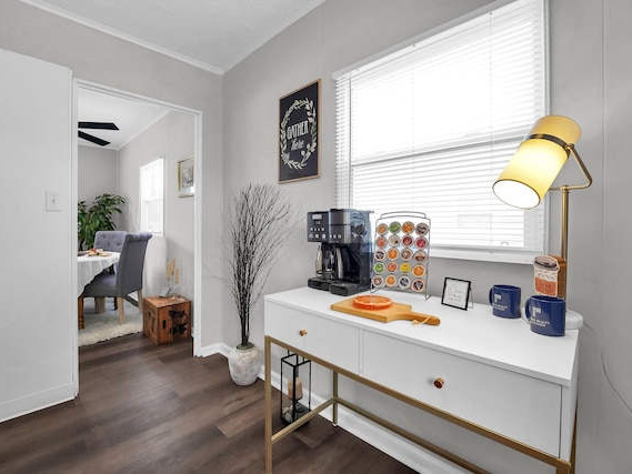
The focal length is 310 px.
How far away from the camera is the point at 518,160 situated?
37.4 inches

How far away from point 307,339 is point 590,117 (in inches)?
52.4

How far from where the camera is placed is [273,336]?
1.47m

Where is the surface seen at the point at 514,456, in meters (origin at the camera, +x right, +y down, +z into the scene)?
(0.79, 0.88, 1.23)

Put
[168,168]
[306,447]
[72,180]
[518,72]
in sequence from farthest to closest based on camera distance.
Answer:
[168,168], [72,180], [306,447], [518,72]

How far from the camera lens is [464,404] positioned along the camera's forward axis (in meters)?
0.88

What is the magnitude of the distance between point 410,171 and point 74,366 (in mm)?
2593

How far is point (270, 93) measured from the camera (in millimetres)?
2417

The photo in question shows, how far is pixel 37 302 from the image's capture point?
6.60ft

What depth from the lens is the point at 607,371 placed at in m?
1.07

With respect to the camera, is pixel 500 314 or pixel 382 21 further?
pixel 382 21

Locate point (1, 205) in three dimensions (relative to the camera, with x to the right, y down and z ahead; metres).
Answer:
(-1.90, -0.19, 1.87)

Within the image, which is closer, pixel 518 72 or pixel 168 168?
pixel 518 72

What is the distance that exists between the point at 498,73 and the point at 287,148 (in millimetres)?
1357

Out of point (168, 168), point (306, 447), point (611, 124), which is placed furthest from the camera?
point (168, 168)

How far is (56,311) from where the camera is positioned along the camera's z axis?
208 cm

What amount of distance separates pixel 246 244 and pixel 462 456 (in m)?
1.89

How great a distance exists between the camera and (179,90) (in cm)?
271

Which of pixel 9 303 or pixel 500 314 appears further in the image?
pixel 9 303

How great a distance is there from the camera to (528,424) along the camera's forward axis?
0.77m

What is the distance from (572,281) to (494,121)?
70 cm

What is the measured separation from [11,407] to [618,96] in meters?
3.40

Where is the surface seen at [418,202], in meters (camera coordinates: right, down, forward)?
(0.52, -0.18, 1.57)
